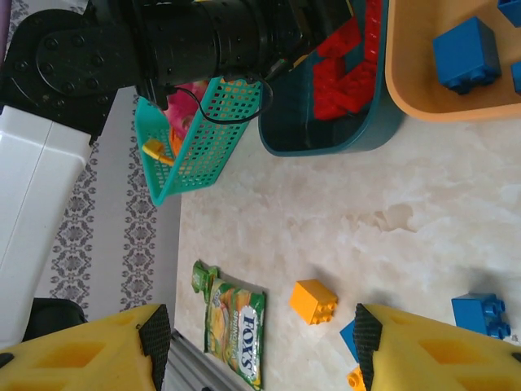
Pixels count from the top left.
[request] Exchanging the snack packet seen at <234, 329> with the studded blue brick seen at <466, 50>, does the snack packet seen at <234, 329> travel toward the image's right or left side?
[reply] Right
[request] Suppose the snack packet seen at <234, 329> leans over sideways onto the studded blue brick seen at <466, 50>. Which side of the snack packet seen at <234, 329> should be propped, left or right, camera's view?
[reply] Right
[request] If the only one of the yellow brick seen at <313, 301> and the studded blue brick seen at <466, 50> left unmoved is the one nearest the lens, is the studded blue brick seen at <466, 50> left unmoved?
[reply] Yes
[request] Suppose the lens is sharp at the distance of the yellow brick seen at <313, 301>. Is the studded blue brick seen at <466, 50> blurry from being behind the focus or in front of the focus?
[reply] In front of the focus
